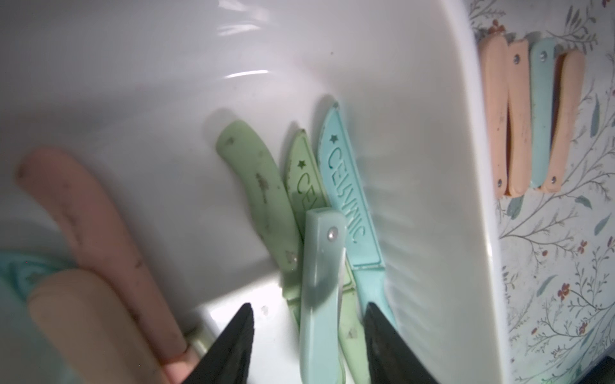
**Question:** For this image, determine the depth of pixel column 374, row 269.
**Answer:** roughly 11.6 cm

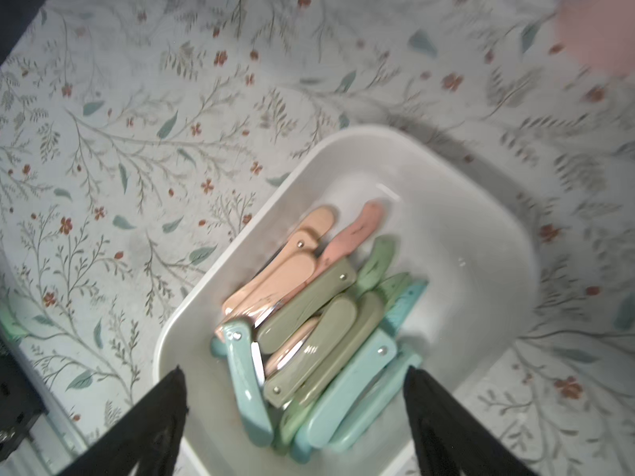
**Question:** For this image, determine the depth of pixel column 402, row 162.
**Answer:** roughly 20.3 cm

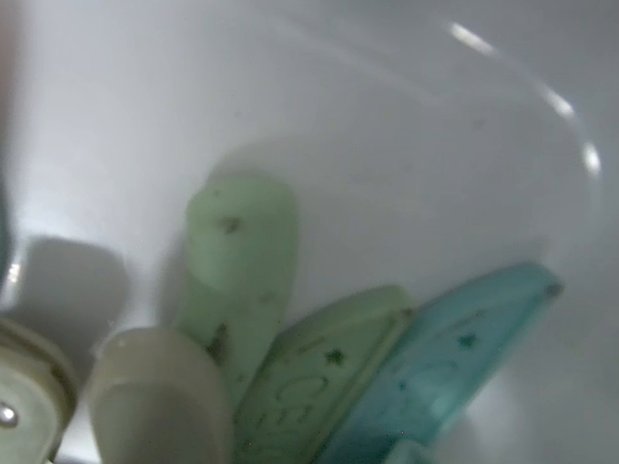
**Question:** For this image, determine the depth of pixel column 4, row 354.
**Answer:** roughly 5.6 cm

